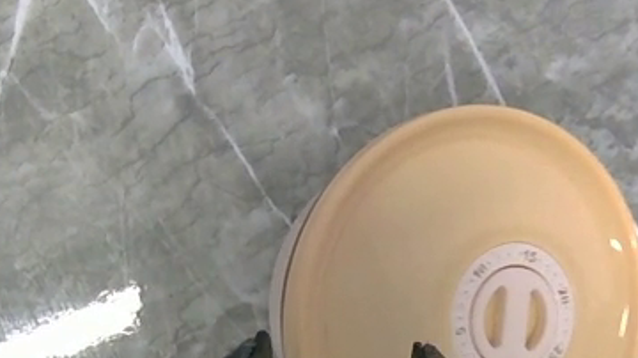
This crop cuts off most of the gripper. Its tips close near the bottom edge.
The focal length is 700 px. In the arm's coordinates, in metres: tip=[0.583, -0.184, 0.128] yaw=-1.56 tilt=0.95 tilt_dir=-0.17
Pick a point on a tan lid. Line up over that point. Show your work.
Tan lid: at (474, 234)
Spot straight below the gripper: (316, 347)
Error right in the image ≈ 0.043 m
Error up in the image ≈ 0.031 m
Image right, in the arm's axes = (cos(yaw), sin(yaw)) = (cos(-1.56), sin(-1.56)) = (0.011, -1.000)
Image up, in the arm's axes = (-sin(yaw), cos(yaw)) = (1.000, 0.011)
Move = error right · image right + error up · image up = 0.043 · (0.011, -1.000) + 0.031 · (1.000, 0.011) = (0.031, -0.043) m
Goal = tip + move = (0.583, -0.184) + (0.031, -0.043) = (0.614, -0.227) m
Distance to move = √(0.031² + (-0.043)²) = 0.053 m
Lined up already (within 0.02 m)? 0.053 ≥ 0.02, so no
